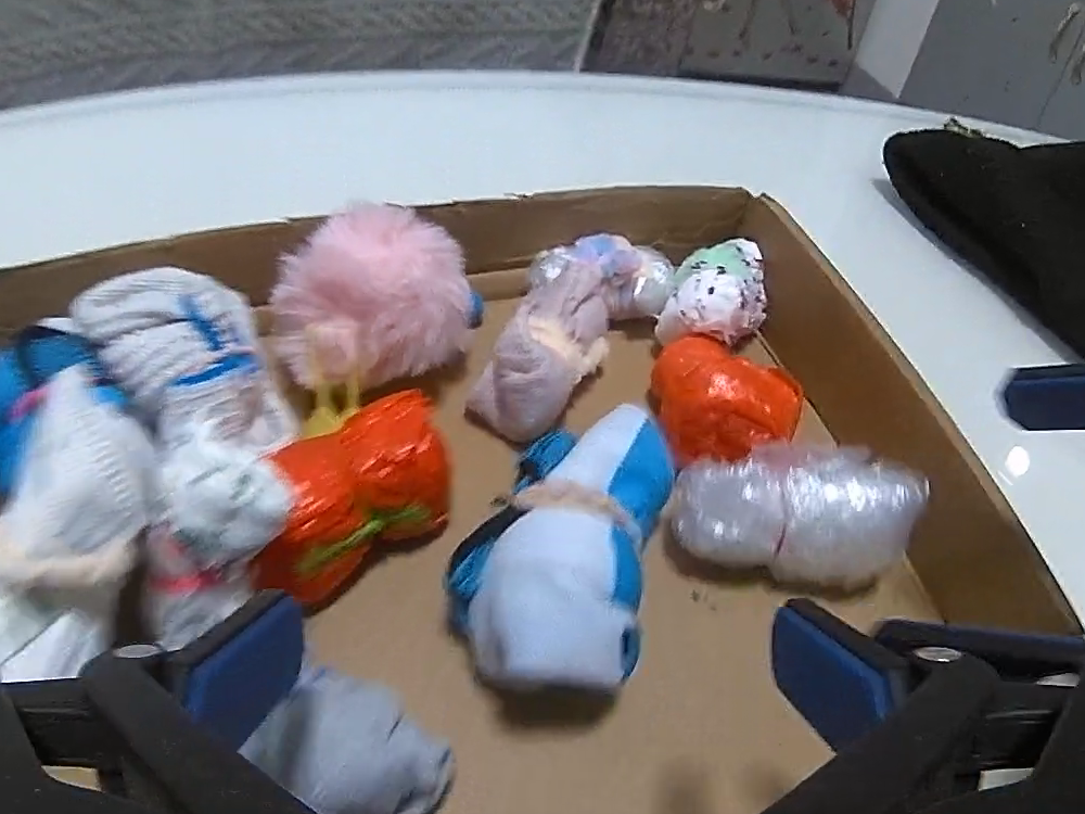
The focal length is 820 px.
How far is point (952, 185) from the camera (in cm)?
40.4
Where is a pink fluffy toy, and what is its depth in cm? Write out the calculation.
Pixel: (372, 301)
Edge pixels: (278, 354), (460, 249)
Size in pixels = sqrt((460 - 278)**2 + (354 - 249)**2) = 210 px
Physical size ~ 7.1 cm
Depth = focal length * physical size / size in pixels = 820 * 7.1 / 210 = 27.7 cm
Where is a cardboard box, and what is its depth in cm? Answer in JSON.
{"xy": [698, 741], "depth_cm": 22.3}
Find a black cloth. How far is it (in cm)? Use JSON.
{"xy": [1066, 227], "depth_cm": 37.7}
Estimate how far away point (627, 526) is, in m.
0.223
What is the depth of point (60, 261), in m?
0.245
